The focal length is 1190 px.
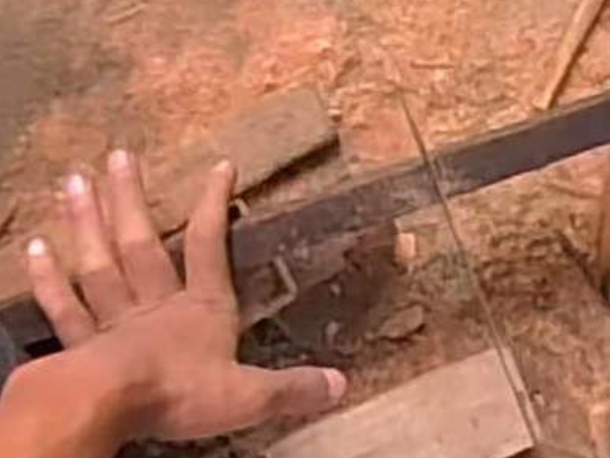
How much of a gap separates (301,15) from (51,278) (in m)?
0.224

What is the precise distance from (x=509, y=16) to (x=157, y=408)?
33.5 cm

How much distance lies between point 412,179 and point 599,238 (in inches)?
6.64

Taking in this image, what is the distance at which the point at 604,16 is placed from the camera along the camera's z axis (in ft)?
2.252

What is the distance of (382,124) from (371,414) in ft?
0.547

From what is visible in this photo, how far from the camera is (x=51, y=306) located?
0.572 m

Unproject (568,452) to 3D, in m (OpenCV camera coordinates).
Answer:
(0.156, 0.133, 0.699)

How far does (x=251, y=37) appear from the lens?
0.698m

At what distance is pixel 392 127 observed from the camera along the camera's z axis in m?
0.693

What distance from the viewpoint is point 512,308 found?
69.6 cm

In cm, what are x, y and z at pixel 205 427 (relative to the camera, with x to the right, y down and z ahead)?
(-4.2, 8.5, 51.4)

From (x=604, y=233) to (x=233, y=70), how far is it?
0.779 feet

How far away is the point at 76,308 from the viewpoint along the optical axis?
1.884 feet

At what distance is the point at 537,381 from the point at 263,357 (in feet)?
0.533

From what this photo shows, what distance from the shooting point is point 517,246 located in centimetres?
69.6

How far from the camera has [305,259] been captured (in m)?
0.655

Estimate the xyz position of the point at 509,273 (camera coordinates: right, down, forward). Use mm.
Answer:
(121, 26, 696)

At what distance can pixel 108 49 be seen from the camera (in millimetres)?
702
